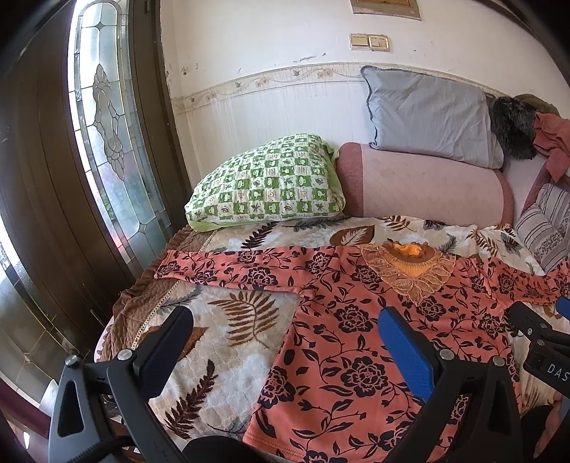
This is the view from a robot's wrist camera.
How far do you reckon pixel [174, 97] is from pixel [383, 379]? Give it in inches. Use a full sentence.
Pixel [174, 97] and pixel [383, 379] are 55.8 in apart.

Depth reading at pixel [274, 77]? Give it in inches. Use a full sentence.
From the lens, pixel [274, 77] is about 31.2 in away.

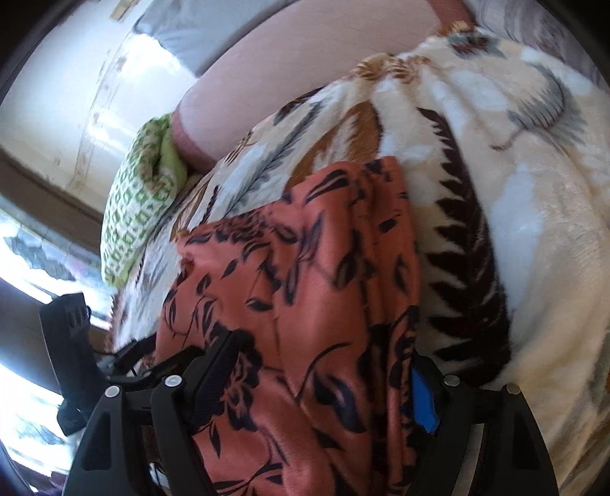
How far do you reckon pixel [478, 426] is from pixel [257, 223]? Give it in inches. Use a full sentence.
Pixel [478, 426] and pixel [257, 223] are 7.4 in apart.

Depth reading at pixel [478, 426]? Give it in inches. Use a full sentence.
From the lens, pixel [478, 426] is about 2.7 in away.

